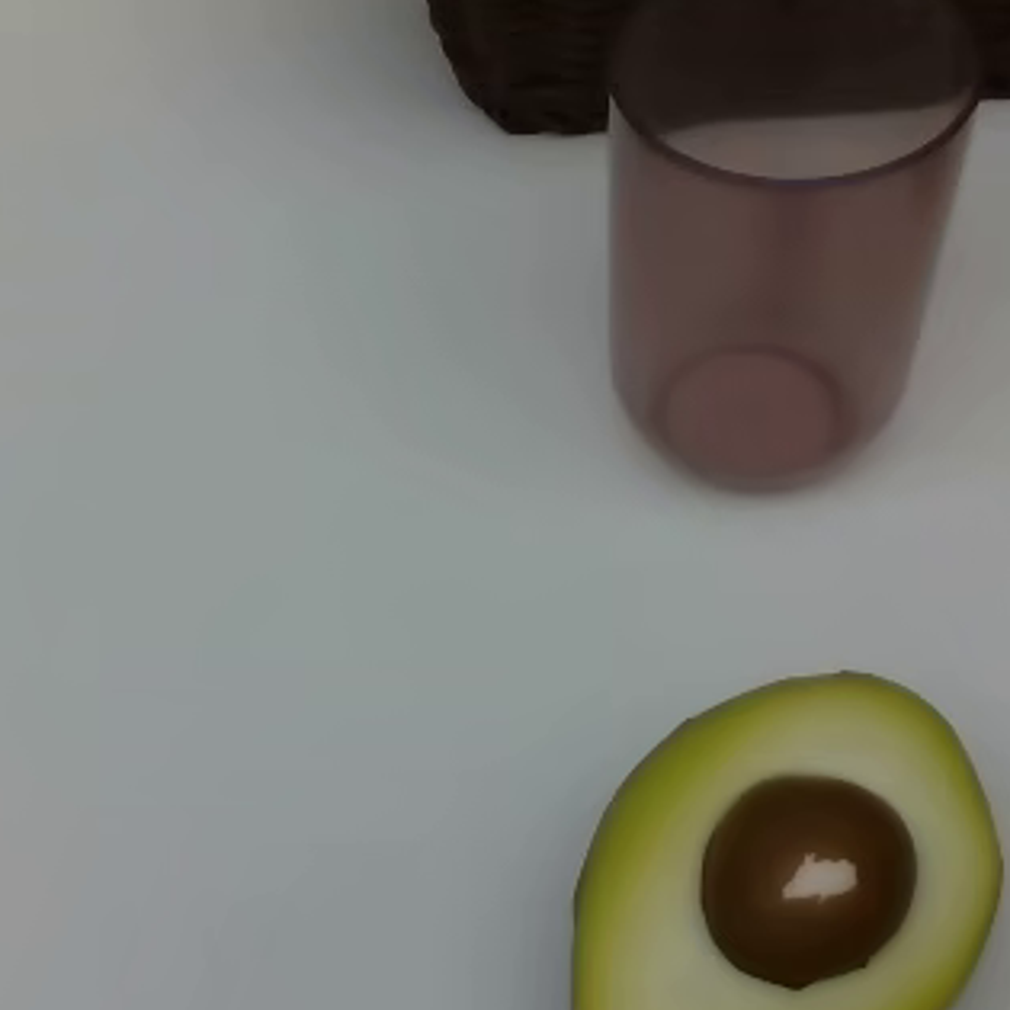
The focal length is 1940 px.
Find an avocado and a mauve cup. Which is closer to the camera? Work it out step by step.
Avocado: at (793, 870), depth: about 29.3 cm
Mauve cup: at (799, 81), depth: about 32.8 cm
Depths: 29.3 < 32.8
Closer to the camera: avocado
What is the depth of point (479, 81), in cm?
44.3
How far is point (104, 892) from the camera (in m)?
0.351
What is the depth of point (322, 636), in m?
0.378
